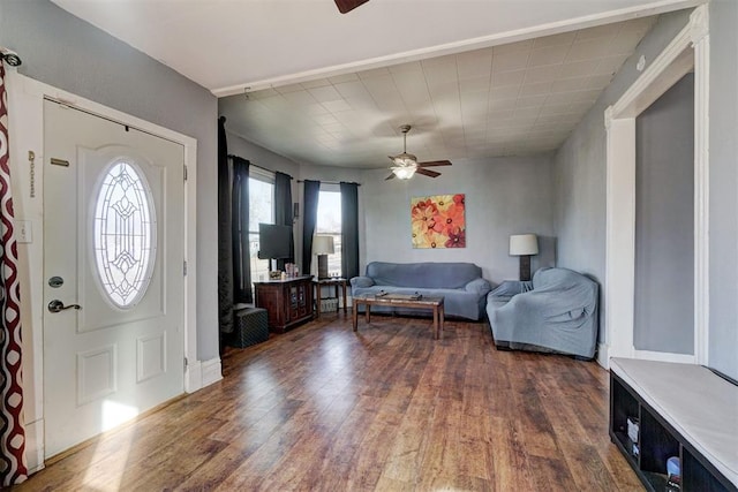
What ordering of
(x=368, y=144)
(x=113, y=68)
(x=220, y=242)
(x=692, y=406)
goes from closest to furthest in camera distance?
(x=692, y=406)
(x=113, y=68)
(x=220, y=242)
(x=368, y=144)

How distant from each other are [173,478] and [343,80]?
3174 millimetres

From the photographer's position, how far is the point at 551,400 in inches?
98.7

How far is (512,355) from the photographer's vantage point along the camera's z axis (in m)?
3.57

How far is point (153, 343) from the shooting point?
2.43 meters

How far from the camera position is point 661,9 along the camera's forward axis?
186 cm

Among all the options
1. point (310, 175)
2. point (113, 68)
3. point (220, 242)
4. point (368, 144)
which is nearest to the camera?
point (113, 68)

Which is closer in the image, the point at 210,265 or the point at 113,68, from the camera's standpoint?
the point at 113,68

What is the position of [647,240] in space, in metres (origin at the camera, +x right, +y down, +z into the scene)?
(2.60, -0.05, 3.02)

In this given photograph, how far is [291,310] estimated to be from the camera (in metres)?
4.84

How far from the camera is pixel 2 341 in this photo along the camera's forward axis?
64.0 inches

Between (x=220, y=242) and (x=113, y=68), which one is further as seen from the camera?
(x=220, y=242)

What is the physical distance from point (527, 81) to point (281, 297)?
3913 mm

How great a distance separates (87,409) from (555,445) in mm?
2859

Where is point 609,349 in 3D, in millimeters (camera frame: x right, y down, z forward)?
(2281, 985, 3074)

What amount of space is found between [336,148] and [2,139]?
3911 mm

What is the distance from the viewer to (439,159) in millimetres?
5891

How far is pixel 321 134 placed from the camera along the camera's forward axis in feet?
14.8

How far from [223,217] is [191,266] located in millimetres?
1050

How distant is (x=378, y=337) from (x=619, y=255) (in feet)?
9.25

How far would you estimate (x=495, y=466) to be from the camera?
69.2 inches

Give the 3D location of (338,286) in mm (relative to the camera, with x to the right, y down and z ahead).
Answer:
(-593, 783, 6289)

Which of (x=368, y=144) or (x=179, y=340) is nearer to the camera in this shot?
(x=179, y=340)
